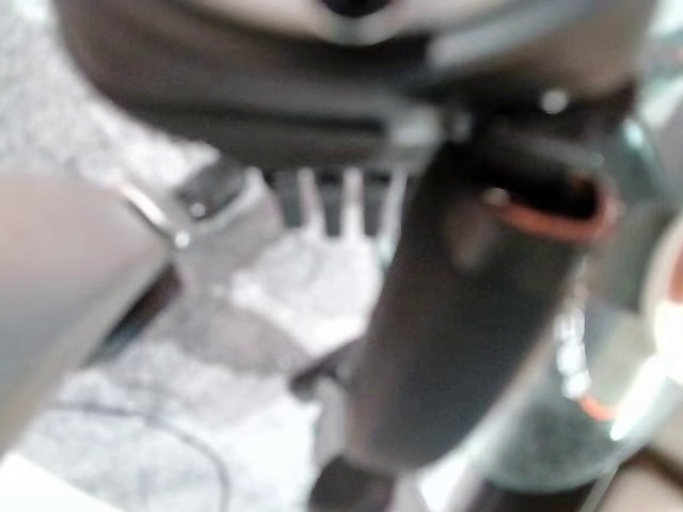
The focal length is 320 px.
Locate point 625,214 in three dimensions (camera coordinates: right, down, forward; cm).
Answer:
(24.2, -4.8, 29.0)

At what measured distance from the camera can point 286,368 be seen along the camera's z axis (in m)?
0.538

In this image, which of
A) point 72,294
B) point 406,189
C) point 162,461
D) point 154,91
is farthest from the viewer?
point 162,461

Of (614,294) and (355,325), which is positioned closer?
(614,294)

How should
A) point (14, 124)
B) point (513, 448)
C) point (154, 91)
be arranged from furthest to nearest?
point (14, 124), point (513, 448), point (154, 91)

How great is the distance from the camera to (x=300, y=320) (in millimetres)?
534

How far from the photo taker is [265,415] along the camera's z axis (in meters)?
0.538

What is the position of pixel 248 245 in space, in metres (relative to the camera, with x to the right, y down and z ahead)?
(-0.165, -0.034, 0.491)

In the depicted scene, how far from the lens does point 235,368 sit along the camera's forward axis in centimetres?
51.0

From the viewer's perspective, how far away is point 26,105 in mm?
381

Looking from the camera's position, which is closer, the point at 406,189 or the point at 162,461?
the point at 406,189

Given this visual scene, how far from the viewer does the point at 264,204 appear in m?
0.490

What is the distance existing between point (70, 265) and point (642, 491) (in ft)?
2.828

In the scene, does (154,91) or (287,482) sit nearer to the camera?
(154,91)

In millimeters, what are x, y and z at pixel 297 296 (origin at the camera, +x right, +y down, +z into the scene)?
(-98, 45, 526)

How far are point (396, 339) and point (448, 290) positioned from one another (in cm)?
2.1

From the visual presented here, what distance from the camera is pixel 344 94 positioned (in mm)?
49

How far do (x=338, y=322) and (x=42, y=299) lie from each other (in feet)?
1.426

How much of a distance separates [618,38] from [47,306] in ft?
0.681

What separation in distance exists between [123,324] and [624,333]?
1.404 feet

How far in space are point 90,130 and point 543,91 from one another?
53.2cm

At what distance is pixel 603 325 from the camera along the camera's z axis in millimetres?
301

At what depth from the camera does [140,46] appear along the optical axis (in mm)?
38
